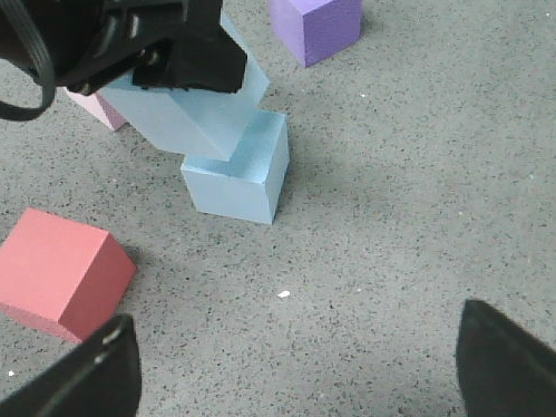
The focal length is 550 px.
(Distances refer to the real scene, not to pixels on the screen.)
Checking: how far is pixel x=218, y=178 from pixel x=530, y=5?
roughly 35 centimeters
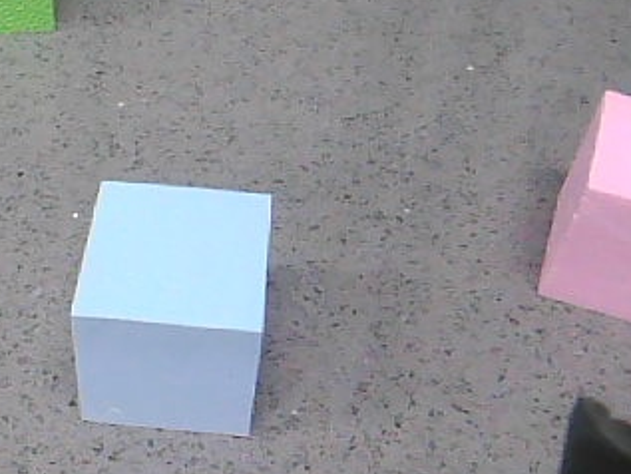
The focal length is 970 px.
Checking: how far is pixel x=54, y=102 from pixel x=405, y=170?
roughly 17 centimeters
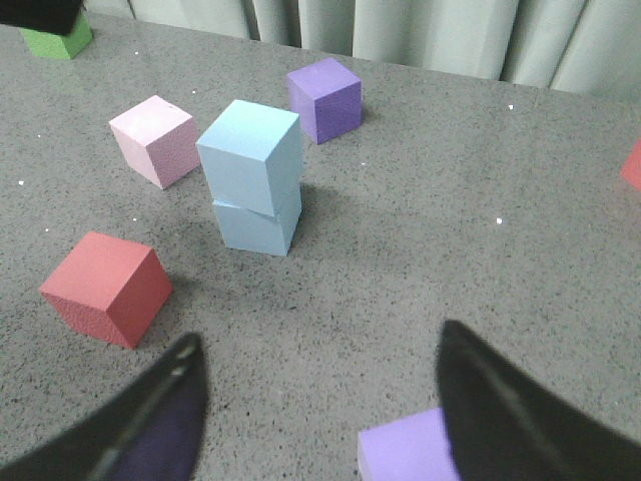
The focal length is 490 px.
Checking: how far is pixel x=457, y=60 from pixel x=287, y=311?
roughly 41 centimeters
